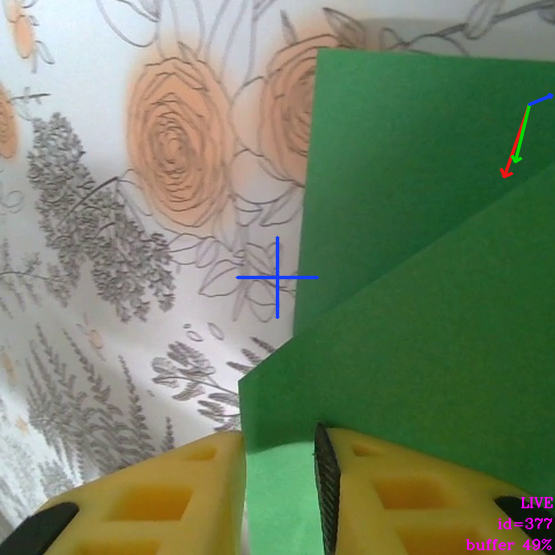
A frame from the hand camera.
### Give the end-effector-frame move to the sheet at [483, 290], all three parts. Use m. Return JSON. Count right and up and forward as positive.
{"right_m": 0.027, "up_m": 0.043, "forward_m": -0.013}

